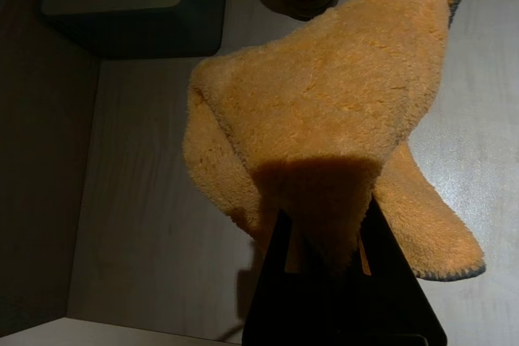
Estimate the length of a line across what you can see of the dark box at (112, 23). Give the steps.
True size: about 18.1 cm
Endpoints: (45, 23), (223, 23)
Size in the image = 223 - 45 = 178 px
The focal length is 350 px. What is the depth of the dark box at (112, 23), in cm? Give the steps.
Distance from the camera = focal length * true size / size in the image = 350 * 18.1 / 178 = 35.6 cm
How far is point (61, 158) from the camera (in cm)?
38.2
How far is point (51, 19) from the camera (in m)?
0.347
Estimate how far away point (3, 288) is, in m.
0.325
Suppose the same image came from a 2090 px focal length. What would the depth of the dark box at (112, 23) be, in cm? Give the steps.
Distance from the camera = focal length * true size / size in the image = 2090 * 18.1 / 178 = 212.5 cm
